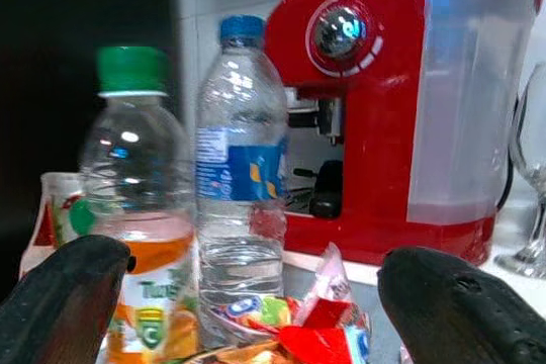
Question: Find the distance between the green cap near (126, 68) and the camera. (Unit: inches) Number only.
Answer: 7.8

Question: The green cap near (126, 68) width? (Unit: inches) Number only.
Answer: 0.8

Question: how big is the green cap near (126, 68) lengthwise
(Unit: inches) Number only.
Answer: 1.3

